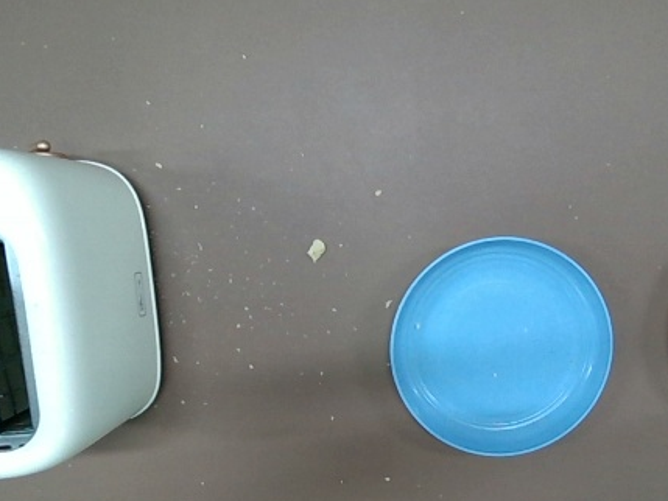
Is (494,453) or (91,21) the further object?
(91,21)

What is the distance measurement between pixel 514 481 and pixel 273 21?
473 millimetres

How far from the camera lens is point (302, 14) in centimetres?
54.5

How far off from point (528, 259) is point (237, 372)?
0.285 m

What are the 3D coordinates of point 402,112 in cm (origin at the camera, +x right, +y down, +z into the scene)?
(6.1, -12.1, 54.0)

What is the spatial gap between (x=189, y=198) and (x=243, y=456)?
244mm

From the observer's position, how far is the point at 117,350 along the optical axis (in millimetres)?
473

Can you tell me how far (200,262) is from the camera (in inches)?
22.12

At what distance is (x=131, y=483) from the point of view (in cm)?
57.7

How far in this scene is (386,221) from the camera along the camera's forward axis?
1.789 ft

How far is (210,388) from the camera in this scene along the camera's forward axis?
56.6cm

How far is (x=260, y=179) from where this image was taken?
55.4 centimetres

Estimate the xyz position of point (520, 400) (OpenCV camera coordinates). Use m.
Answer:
(0.172, 0.139, 0.534)

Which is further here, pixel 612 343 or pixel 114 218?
pixel 612 343

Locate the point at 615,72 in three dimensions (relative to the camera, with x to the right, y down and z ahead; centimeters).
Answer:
(24.8, -15.7, 52.2)

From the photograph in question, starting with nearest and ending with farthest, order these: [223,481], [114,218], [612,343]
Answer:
[114,218] → [612,343] → [223,481]

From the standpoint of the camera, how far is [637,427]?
1.742 feet

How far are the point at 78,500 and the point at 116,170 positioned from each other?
31.4 centimetres

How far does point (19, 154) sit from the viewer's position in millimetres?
432

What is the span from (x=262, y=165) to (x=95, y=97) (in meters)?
0.156

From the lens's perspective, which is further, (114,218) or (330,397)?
(330,397)

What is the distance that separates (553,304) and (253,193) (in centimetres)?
28.8

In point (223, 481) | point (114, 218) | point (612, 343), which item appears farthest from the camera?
point (223, 481)
